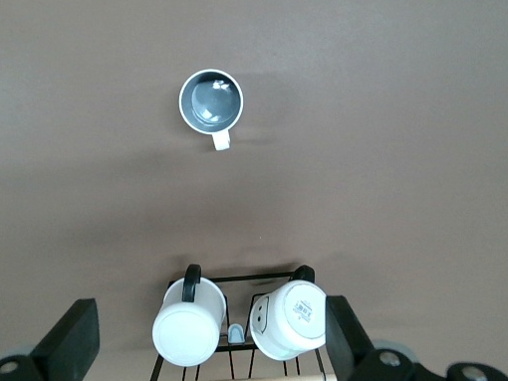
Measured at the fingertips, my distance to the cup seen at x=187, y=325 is 35.4 cm.
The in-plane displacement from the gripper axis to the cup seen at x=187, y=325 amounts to 4.9 cm to the left and 18.0 cm down.
